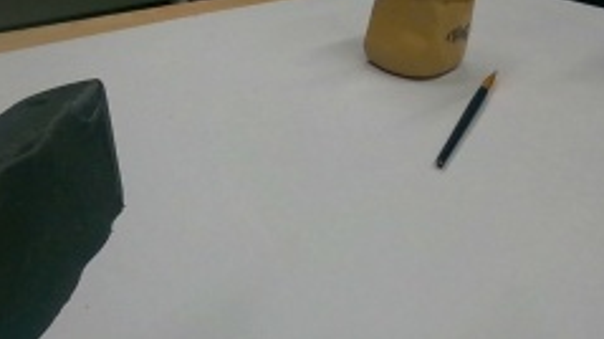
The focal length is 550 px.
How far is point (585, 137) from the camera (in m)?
0.34
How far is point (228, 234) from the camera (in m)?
0.24
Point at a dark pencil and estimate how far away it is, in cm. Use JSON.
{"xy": [491, 79], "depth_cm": 39.8}
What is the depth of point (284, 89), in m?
0.37
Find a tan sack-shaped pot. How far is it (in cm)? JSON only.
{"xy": [423, 3], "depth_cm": 38.0}
